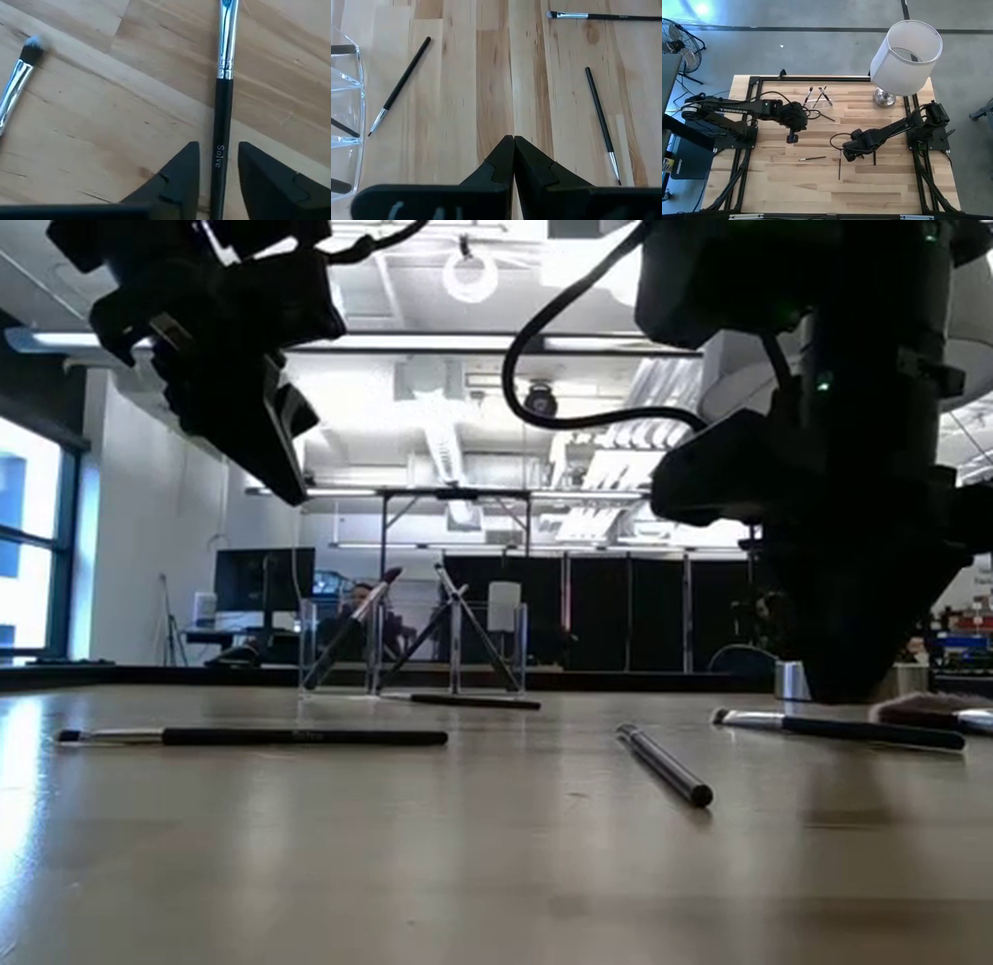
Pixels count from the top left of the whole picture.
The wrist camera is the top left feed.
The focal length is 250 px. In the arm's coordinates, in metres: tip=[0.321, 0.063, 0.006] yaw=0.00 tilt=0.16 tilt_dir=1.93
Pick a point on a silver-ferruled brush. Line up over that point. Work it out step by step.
Silver-ferruled brush: pixel (223, 85)
Going straight down, the gripper lands at: (222, 141)
Error right in the image ~ 0.001 m
Error up in the image ~ 0.027 m
Image right, in the arm's axes = (cos(yaw), sin(yaw)) = (cos(0.00), sin(0.00)) = (1.000, 0.000)
Image up, in the arm's axes = (-sin(yaw), cos(yaw)) = (0.000, 1.000)
Move = error right * image right + error up * image up = 0.001 * (1.000, 0.000) + 0.027 * (0.000, 1.000) = (0.001, 0.027) m
New position = tip + move = (0.321, 0.063) + (0.001, 0.027) = (0.322, 0.090) m
Length of the move = sqrt(0.001**2 + 0.027**2) = 0.027 m
Lined up before moving (within 0.02 m)? 0.027 >= 0.02, so no
